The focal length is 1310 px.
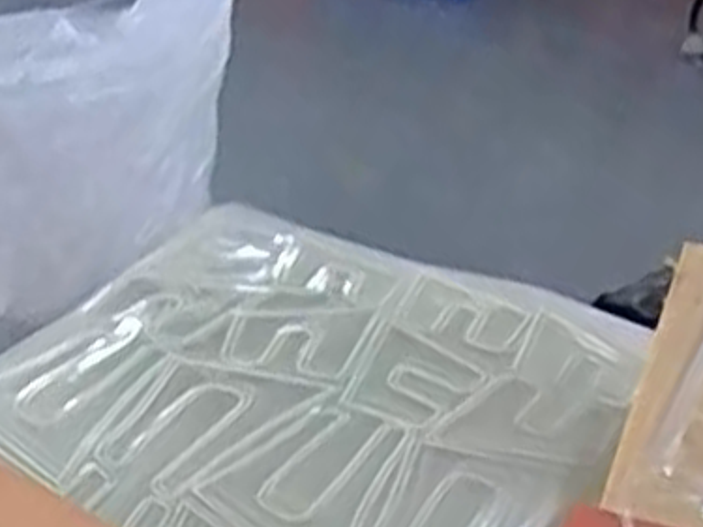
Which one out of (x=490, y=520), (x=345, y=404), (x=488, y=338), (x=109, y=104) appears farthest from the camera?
(x=109, y=104)

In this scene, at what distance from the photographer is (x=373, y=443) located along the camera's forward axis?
893 mm

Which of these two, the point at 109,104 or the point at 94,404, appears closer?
the point at 94,404

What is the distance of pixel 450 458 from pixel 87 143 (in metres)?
0.58

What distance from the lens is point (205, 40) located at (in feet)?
4.37

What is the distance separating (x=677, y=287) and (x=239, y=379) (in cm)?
32.0

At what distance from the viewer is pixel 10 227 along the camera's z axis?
1320 mm

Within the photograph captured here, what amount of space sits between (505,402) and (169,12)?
1.968ft

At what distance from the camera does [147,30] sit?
1.30 meters

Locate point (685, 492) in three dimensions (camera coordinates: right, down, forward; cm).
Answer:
(17.4, 11.9, 67.5)

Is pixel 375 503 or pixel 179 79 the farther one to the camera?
pixel 179 79

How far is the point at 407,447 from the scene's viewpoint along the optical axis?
0.89 metres

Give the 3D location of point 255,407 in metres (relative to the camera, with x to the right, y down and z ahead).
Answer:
(-0.067, 0.102, 0.922)

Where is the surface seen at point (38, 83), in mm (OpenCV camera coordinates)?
(-306, -176, 1293)

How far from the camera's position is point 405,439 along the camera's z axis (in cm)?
89.1

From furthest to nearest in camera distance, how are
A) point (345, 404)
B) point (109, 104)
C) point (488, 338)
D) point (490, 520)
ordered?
point (109, 104), point (488, 338), point (345, 404), point (490, 520)

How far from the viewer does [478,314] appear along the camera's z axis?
3.468 ft

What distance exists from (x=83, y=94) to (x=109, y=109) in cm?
2.9

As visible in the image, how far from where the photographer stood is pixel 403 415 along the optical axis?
92.1 centimetres

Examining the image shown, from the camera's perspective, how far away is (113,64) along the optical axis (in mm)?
1288

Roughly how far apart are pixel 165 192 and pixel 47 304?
0.16m

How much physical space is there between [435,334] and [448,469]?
0.541 feet

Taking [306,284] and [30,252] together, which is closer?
[306,284]
